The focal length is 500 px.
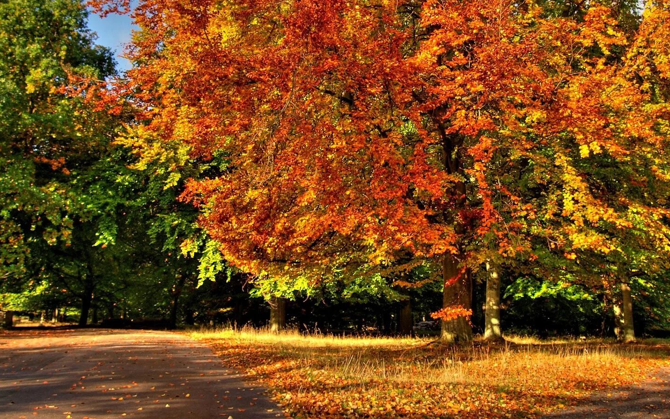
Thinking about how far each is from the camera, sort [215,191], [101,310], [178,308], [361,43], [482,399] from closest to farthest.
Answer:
[482,399] < [361,43] < [215,191] < [178,308] < [101,310]

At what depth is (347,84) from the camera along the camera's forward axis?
34.4 ft

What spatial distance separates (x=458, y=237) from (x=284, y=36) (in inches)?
245

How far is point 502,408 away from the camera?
324 inches

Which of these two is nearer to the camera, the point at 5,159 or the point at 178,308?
the point at 5,159

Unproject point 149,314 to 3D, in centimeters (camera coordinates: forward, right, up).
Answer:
(3652, -1352, -763)

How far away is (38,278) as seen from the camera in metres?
25.9

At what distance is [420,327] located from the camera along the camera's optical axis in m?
36.3

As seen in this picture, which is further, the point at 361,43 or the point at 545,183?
the point at 545,183

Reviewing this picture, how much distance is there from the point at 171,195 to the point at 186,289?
11.9 m

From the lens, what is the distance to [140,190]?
2293cm

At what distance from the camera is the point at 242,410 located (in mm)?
7700

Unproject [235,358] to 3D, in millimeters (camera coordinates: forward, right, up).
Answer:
(13310, -2651, -3962)

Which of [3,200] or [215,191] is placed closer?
[215,191]

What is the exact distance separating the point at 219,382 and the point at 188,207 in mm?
14231

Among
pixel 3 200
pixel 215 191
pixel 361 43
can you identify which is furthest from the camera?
pixel 3 200

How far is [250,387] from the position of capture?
9498 millimetres

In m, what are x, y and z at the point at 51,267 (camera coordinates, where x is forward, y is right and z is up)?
(25.63, -14.60, -2.99)

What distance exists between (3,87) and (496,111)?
54.6ft

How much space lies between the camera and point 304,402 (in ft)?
26.6

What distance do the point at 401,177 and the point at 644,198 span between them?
24.3ft

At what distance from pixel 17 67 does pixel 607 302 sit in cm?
2805

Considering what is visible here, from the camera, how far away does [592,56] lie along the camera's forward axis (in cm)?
1629
